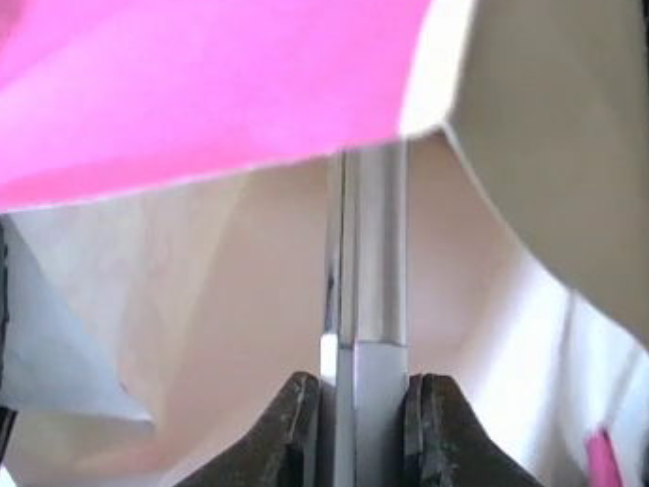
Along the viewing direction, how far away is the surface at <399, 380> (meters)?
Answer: It's about 0.129 m away.
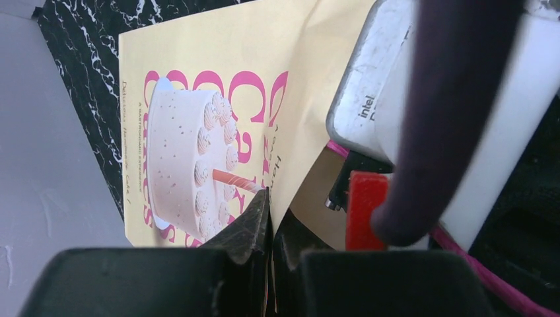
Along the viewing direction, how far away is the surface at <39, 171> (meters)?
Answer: It's about 0.469 m away.
